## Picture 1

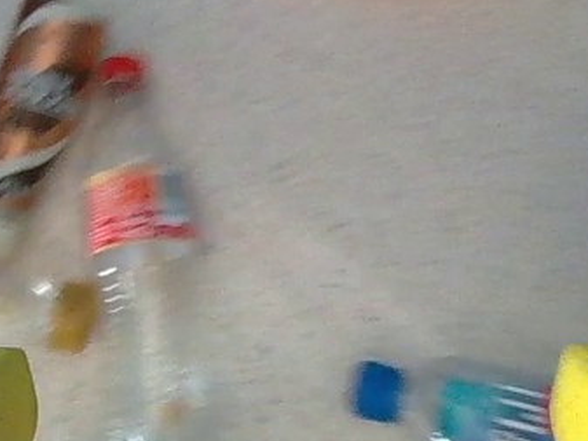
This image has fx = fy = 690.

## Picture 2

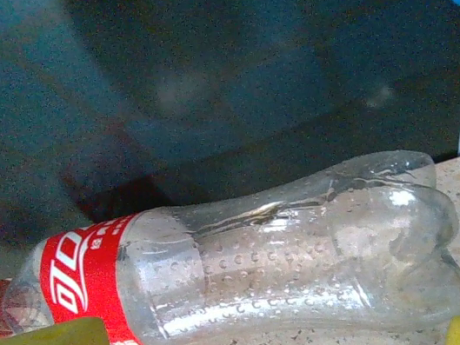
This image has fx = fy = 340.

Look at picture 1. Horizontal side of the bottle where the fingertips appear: left
